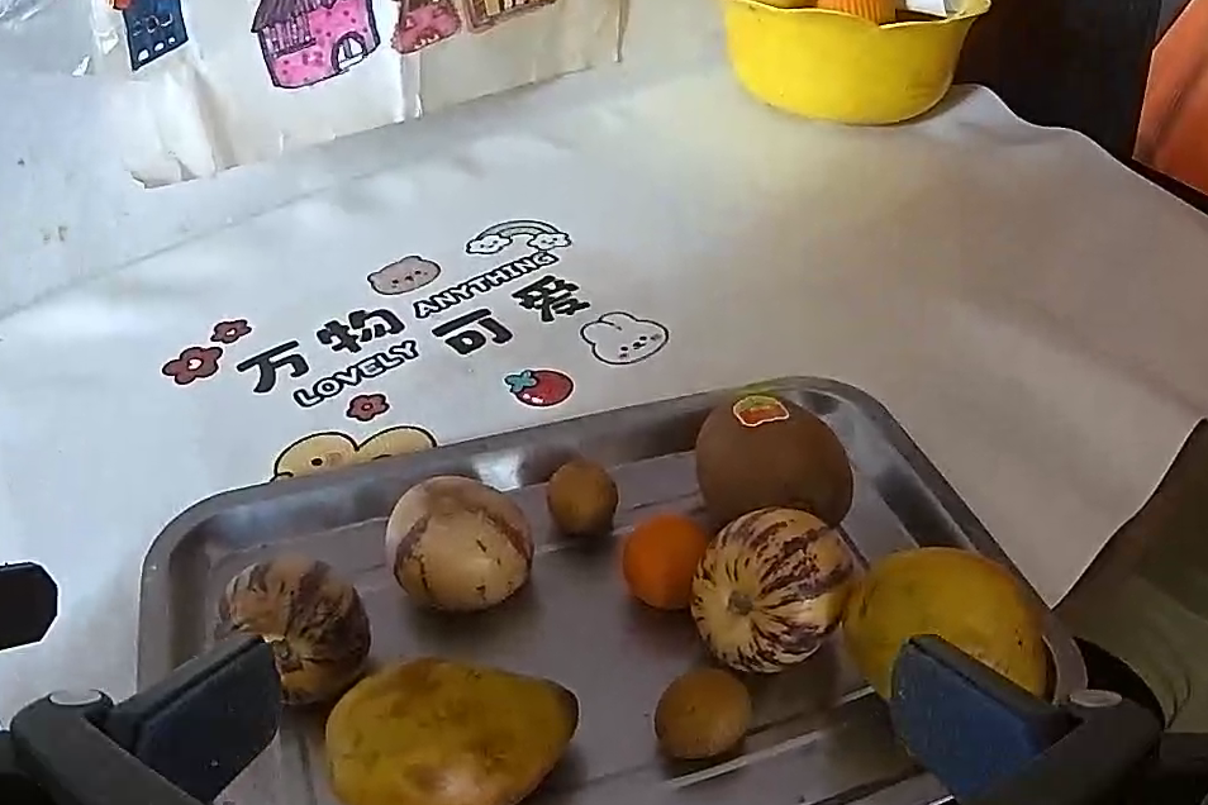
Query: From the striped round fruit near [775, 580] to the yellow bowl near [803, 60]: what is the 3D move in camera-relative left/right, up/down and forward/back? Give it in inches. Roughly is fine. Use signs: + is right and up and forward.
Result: +4, +12, +12
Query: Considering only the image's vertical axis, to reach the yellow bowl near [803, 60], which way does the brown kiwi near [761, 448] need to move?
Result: up
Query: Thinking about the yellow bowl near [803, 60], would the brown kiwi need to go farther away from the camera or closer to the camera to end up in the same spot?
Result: farther
